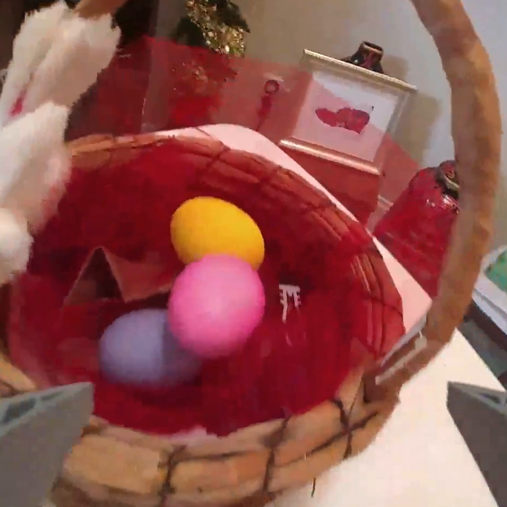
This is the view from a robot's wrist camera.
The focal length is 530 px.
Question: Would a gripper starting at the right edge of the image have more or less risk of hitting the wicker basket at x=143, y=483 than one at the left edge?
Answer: less

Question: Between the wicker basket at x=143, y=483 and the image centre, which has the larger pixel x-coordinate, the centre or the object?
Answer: the centre

